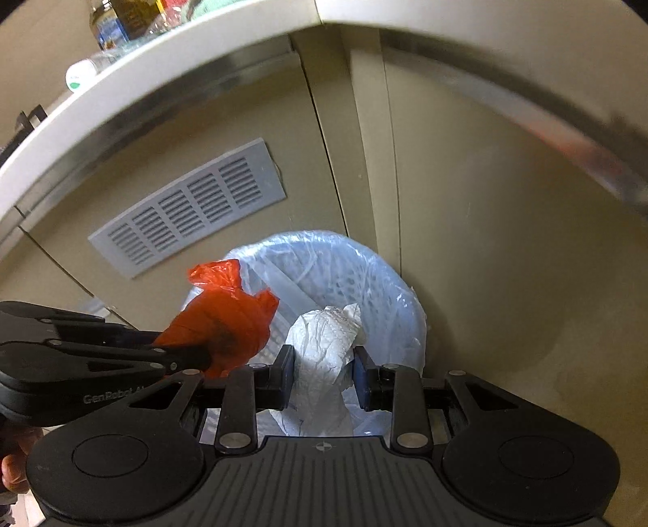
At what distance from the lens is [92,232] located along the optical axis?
0.266 m

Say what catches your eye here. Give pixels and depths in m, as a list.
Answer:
- lined trash bin (381, 283): 0.284 m
- white crumpled paper (324, 356): 0.131 m

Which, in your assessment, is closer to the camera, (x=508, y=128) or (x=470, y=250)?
(x=508, y=128)

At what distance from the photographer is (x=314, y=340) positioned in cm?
13.8

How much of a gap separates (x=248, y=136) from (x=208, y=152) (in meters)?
0.043

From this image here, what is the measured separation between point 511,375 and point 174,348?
25.1cm

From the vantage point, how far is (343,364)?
126 millimetres

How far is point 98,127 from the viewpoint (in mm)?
182

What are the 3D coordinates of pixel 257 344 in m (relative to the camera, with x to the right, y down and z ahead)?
(-0.050, 0.050, 0.231)

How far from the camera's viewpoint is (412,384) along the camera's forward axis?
82mm

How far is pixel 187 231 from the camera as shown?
0.324 m

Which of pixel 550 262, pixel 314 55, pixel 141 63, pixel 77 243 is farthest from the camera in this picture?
pixel 77 243

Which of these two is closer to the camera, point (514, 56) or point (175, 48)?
point (514, 56)

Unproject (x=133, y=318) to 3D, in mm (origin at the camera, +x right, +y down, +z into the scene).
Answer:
(-279, 56, 383)

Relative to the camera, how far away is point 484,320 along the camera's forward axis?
22.7cm

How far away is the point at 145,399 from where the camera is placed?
69 mm

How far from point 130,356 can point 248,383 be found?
0.078m

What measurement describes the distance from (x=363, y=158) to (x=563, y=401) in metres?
0.321
